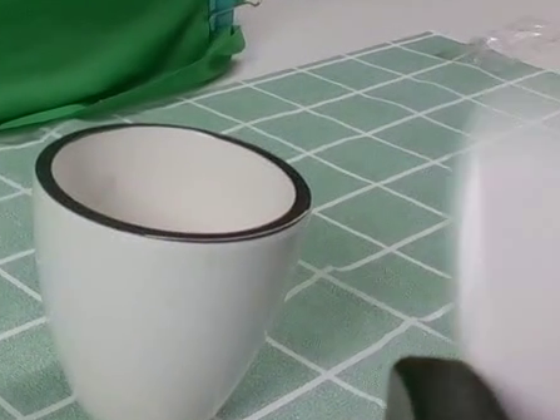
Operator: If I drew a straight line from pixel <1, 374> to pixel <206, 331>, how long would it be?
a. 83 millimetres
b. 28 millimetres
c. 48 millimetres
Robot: a. 83 millimetres
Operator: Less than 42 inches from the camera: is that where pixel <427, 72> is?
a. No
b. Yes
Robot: b. Yes
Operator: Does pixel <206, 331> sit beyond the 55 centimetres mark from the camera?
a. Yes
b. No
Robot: b. No
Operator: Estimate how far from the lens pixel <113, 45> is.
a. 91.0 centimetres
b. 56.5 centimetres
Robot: b. 56.5 centimetres
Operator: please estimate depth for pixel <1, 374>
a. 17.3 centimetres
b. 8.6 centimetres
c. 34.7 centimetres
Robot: c. 34.7 centimetres
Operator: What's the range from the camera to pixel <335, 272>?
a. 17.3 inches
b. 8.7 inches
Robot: a. 17.3 inches
